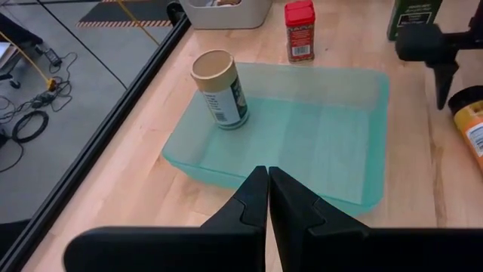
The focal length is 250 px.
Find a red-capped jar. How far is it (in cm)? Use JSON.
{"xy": [304, 45], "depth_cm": 42.2}
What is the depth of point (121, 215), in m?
0.345
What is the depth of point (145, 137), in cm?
42.1
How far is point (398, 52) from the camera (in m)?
0.289
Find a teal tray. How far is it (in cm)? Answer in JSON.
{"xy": [312, 132], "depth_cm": 35.8}
